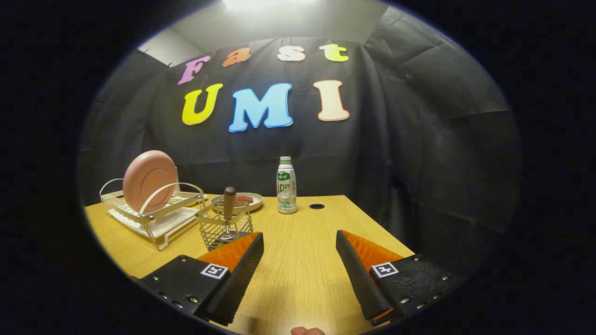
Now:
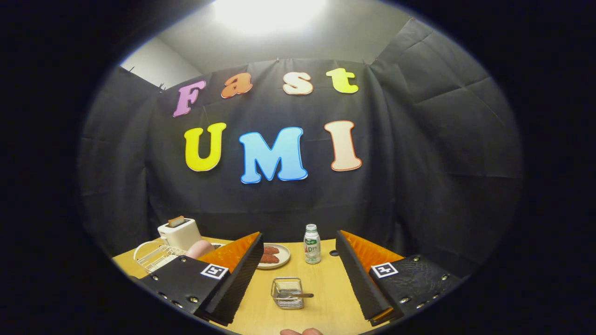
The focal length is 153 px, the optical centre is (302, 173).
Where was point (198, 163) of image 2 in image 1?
[192, 117]
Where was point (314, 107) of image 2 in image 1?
[305, 70]
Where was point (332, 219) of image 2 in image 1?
[319, 169]
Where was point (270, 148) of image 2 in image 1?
[259, 100]
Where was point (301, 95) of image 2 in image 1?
[294, 61]
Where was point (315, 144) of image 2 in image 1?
[303, 97]
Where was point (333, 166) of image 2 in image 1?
[320, 116]
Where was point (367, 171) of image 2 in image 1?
[356, 123]
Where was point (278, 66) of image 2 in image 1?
[275, 43]
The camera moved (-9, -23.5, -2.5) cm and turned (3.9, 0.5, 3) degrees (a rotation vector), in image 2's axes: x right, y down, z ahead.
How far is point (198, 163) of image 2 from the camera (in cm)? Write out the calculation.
In image 1: (192, 117)
Lens distortion: too large to triangulate
Depth by eye ≈ 75.0 cm
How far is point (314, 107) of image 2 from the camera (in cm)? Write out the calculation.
In image 1: (305, 70)
Lens distortion: too large to triangulate
Depth by eye ≈ 76.8 cm
